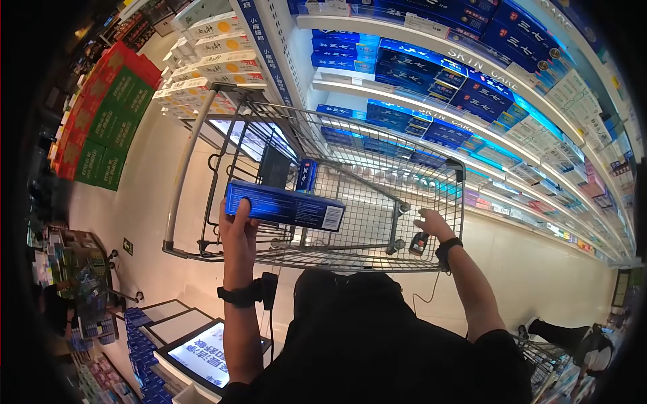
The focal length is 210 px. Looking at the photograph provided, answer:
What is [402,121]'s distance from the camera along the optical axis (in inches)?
25.65

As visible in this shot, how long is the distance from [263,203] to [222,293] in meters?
0.174

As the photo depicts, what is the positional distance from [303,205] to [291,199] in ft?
0.071

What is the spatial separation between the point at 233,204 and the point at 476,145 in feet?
2.663

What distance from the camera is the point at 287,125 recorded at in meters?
0.709

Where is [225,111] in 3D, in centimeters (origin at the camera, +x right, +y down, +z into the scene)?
(-42.4, -38.5, 66.8)

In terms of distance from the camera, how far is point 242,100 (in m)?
0.504

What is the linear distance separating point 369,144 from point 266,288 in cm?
79.3

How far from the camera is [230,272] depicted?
29.6cm

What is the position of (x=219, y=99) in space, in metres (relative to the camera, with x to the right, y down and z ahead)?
(-0.402, -0.386, 0.574)

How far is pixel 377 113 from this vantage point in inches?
25.91

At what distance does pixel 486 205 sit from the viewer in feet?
3.667

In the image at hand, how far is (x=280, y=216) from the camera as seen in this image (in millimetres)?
329

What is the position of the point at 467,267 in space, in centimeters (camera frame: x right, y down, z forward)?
(27.6, 12.1, 35.2)

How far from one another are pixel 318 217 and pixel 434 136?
613 mm

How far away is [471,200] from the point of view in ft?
3.817

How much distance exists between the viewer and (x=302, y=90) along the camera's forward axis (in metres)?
0.555
